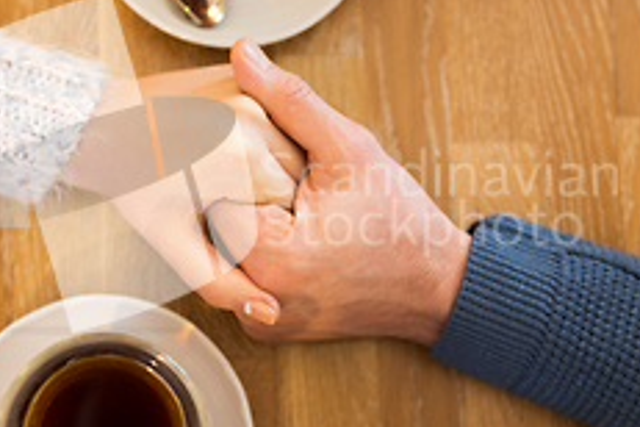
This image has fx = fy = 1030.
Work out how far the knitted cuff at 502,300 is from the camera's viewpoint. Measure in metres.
0.495 metres
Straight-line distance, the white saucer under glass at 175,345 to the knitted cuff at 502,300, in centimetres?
15.8 centimetres
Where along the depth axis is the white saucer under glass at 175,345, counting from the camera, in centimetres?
48.9 centimetres
